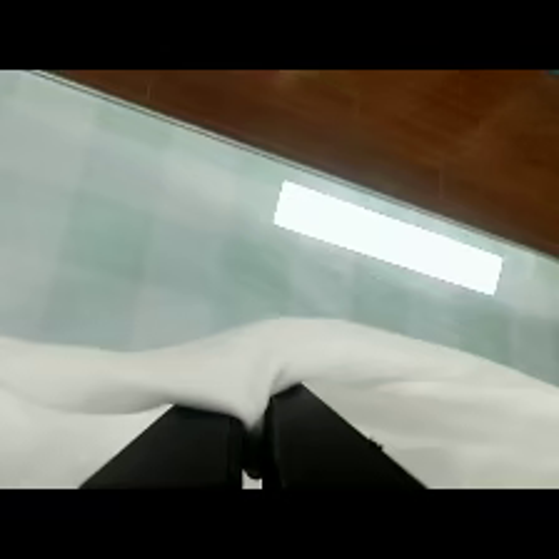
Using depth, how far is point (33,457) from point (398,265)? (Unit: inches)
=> 8.9 in
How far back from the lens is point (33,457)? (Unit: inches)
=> 9.3 in
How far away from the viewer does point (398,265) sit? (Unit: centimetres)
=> 36.0 cm
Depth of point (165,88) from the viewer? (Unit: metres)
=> 0.336 m
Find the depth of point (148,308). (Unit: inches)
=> 11.2 in
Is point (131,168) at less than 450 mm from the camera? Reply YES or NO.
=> YES
